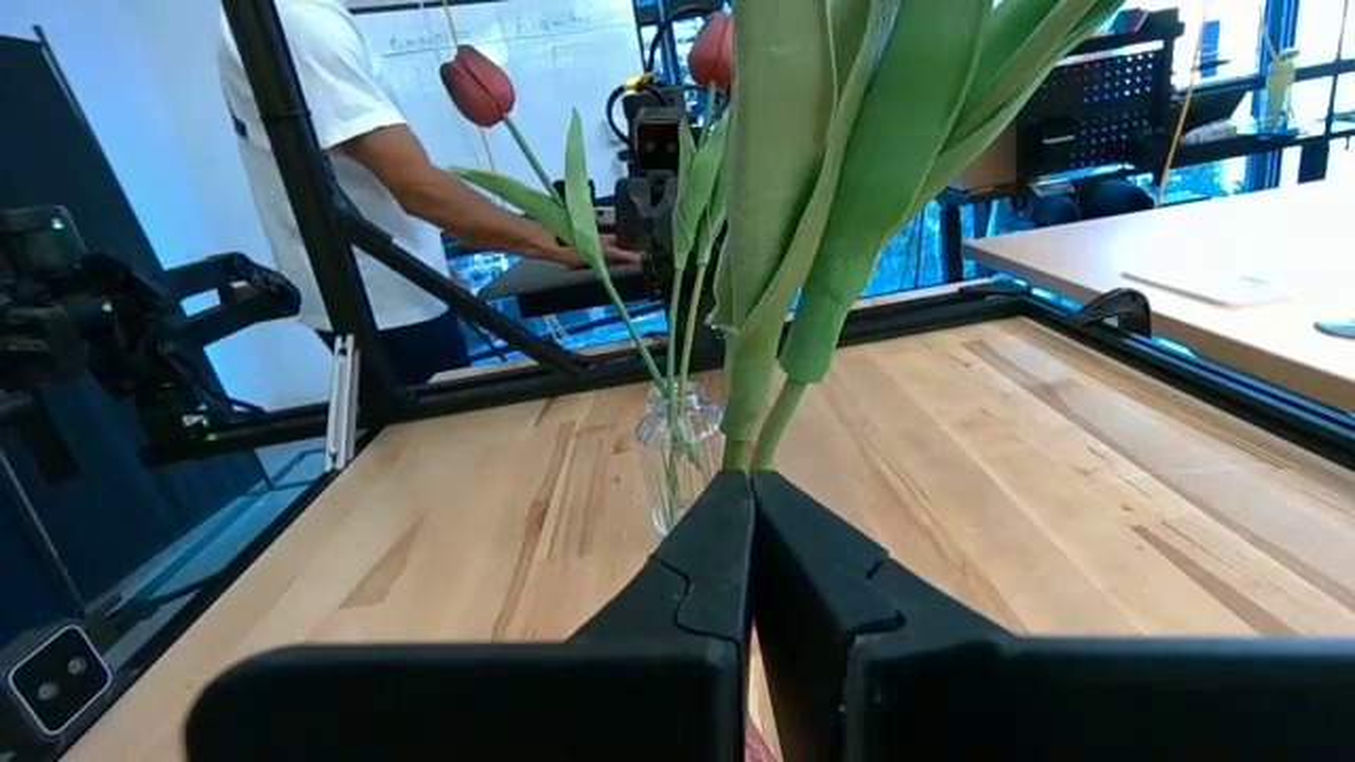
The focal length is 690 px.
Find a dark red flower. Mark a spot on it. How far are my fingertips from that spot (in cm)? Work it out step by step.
Where the fingertips would meet: pixel (756, 498), depth: about 10.9 cm
Dark red flower: pixel (477, 83), depth: about 41.2 cm
Forward = object depth - fingertip depth = 41.2 - 10.9 = 30.3 cm
Right of the fingertips: about -13.9 cm
Down from the fingertips: about -19.8 cm
Total distance = sqrt(forward^2 + right^2 + down^2) = sqrt(30.3^2 + (-13.9)^2 + (-19.8)^2) = 38.8 cm
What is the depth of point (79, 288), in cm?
66.3
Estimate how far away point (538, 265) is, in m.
1.280
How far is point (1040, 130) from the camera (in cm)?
220.4
